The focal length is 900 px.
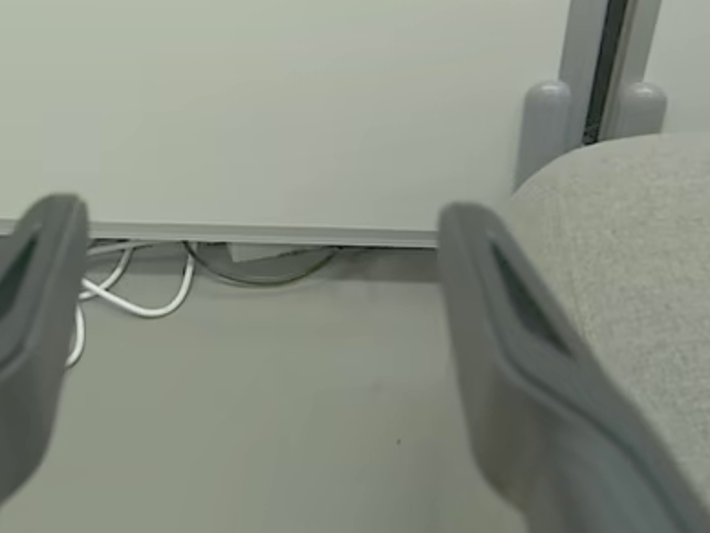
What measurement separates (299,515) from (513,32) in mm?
433

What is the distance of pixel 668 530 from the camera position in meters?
0.070

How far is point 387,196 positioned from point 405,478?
26.2 cm

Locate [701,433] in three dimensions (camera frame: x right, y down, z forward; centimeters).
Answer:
(11.7, 5.6, 32.3)

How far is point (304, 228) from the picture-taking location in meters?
0.884

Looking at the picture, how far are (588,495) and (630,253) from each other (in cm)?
35.4

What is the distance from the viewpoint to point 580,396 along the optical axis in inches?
3.16

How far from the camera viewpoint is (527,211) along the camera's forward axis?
48.7 centimetres

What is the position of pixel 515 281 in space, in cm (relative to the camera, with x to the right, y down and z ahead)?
(1.6, 0.1, 9.3)

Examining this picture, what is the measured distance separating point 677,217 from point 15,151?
63.0 cm

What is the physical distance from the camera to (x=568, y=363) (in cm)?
8.5

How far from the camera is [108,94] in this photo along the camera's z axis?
791 millimetres

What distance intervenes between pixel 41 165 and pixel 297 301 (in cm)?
28.9

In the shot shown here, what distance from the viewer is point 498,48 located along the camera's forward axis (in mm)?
766

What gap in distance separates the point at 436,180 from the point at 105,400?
0.365 metres

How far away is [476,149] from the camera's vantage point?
82.8 cm

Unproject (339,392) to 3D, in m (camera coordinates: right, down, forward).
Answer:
(-0.017, 0.113, 0.825)

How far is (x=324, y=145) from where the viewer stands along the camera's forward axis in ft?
2.713
